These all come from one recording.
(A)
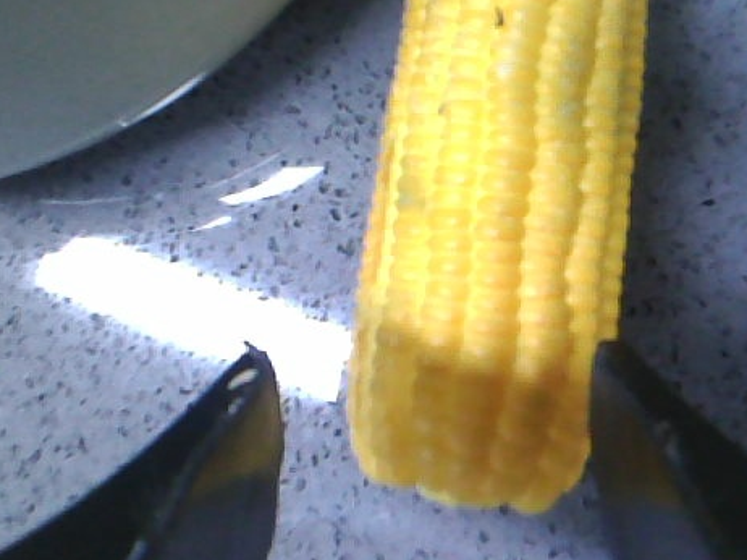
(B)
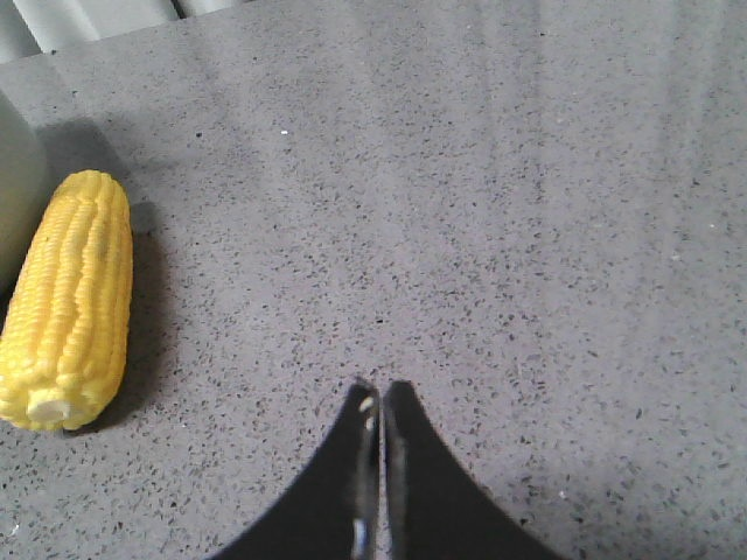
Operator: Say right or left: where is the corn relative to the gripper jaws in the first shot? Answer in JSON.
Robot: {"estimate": "right"}
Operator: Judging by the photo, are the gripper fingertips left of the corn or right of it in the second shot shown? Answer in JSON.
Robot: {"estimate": "right"}
